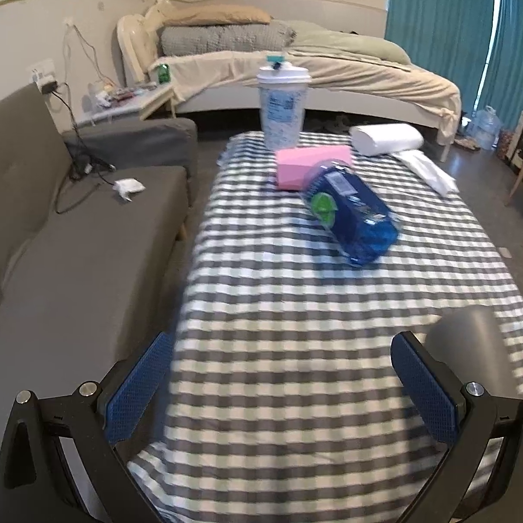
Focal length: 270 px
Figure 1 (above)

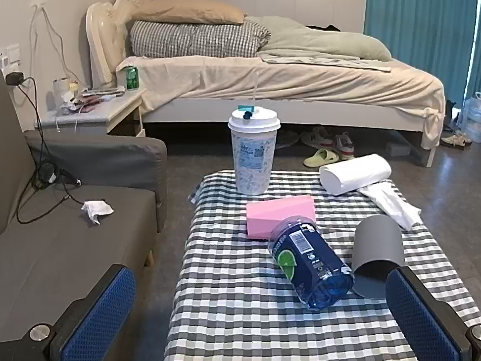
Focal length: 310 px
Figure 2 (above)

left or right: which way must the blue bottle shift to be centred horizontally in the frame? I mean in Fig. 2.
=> left
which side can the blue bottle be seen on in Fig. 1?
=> right
